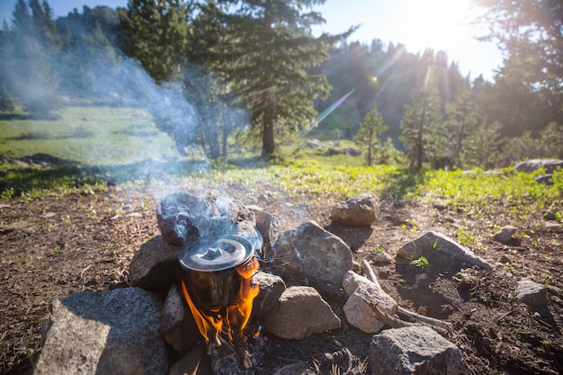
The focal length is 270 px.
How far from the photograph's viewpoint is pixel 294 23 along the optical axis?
1591cm

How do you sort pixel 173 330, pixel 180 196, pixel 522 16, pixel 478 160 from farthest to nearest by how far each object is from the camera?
pixel 478 160 > pixel 522 16 > pixel 180 196 > pixel 173 330

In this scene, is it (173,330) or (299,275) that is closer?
(173,330)

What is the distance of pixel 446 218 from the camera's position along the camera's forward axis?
23.8 ft

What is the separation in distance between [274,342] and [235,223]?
165cm

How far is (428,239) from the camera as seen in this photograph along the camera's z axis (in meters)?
5.23

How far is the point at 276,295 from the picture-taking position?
3.40 metres

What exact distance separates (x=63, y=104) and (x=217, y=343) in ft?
201

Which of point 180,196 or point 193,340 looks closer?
point 193,340

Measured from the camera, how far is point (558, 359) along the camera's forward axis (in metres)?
3.04

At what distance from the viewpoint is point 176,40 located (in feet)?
56.6

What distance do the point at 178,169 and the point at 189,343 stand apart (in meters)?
11.5

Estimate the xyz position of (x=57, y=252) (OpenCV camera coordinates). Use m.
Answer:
(-4.04, 1.16, 4.89)

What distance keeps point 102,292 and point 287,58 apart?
15678 mm

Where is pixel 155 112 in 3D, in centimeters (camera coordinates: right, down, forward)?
(-913, -539, 1966)

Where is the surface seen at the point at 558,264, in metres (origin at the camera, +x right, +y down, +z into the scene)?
(4.90, 1.37, 4.82)

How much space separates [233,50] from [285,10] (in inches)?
144

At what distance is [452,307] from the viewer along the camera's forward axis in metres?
3.88

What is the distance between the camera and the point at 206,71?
1664 cm

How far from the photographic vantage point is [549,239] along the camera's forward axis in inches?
225

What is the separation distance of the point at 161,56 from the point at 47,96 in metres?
39.6

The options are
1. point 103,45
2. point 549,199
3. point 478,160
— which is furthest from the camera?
point 103,45

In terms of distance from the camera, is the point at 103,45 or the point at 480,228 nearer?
the point at 480,228
